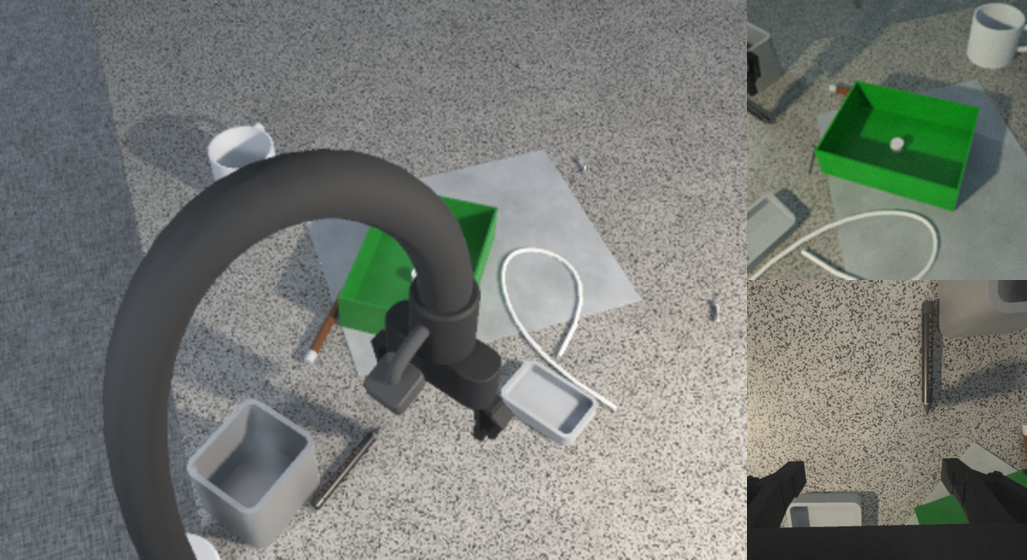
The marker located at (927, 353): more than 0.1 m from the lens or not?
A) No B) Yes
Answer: B)
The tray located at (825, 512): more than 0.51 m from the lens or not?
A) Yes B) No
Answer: B)
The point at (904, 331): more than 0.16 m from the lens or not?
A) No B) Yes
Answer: B)
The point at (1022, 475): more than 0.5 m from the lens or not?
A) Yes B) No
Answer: B)
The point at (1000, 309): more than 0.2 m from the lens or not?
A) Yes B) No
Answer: B)
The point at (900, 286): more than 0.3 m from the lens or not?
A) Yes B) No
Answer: B)
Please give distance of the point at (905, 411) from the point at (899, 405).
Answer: 0.012 m
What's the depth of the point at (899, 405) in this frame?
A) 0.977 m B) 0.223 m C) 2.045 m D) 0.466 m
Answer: B)
